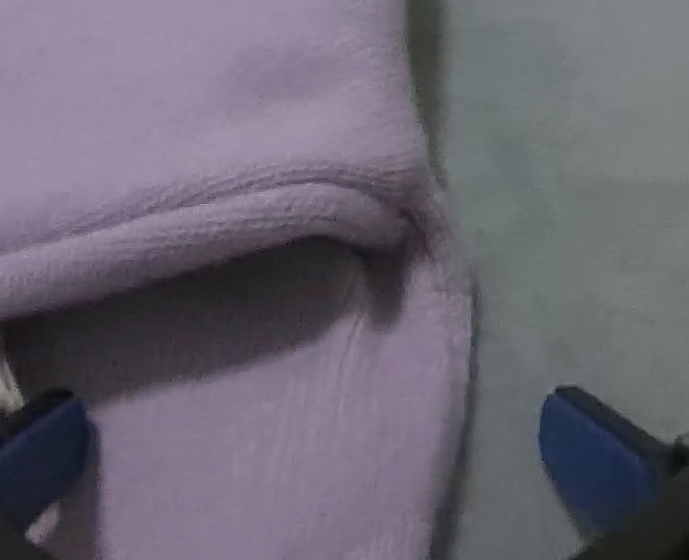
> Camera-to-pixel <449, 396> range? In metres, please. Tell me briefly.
It's about 0.146 m away.
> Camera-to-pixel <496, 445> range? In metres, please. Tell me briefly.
It's about 0.145 m away.
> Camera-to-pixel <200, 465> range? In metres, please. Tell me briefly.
It's about 0.143 m away.
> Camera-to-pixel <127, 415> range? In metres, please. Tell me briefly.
It's about 0.149 m away.
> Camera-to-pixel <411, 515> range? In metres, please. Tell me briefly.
It's about 0.134 m away.
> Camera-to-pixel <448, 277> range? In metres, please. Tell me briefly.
It's about 0.158 m away.
